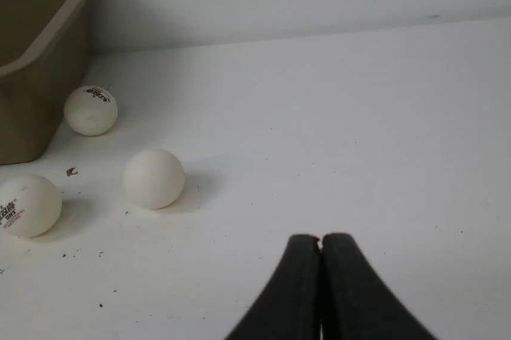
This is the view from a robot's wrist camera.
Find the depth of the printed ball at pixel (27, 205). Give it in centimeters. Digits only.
32.8
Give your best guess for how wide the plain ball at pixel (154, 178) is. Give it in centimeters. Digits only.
3.8
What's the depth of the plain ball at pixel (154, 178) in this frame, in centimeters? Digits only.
34.4
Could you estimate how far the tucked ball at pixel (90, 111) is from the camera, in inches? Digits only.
16.4
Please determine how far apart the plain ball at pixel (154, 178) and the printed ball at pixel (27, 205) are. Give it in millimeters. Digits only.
75
